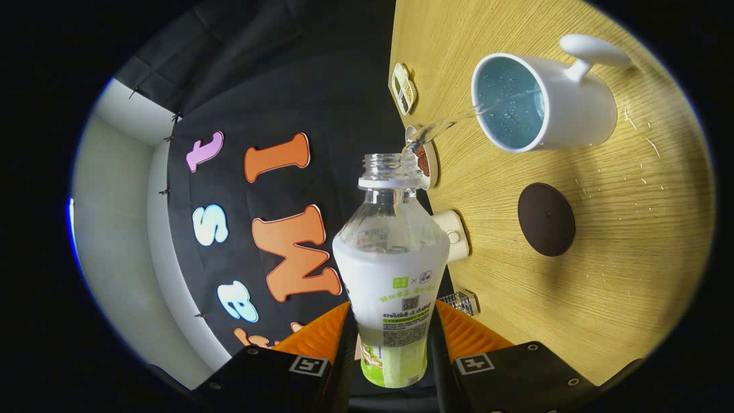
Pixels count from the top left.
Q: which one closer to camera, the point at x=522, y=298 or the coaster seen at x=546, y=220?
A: the coaster seen at x=546, y=220
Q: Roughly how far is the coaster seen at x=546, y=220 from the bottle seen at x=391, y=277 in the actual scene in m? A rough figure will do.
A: 0.25 meters
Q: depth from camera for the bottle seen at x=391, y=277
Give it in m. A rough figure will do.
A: 0.09 meters
